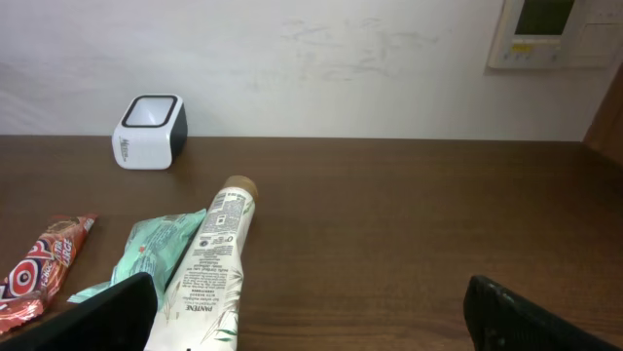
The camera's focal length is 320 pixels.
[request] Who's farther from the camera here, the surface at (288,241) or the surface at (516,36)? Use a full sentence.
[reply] Of the pair the surface at (288,241) and the surface at (516,36), the one farther out is the surface at (516,36).
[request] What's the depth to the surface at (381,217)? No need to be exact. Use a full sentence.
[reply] In camera coordinates, the surface at (381,217) has a depth of 16 in.
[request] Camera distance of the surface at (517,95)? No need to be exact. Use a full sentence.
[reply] From the lens, the surface at (517,95) is about 24 in away.
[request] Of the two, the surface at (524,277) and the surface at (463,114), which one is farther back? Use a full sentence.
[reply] Between the surface at (463,114) and the surface at (524,277), the one that lies farther from the camera is the surface at (463,114).
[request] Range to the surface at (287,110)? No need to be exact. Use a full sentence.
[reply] The surface at (287,110) is at a depth of 24 in.
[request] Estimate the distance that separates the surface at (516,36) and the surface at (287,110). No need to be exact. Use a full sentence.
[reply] A straight line from the surface at (516,36) to the surface at (287,110) would be 17 in long.
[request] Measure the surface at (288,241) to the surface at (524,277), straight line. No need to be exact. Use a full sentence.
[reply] The 3D distance between the surface at (288,241) and the surface at (524,277) comes to 10 in.
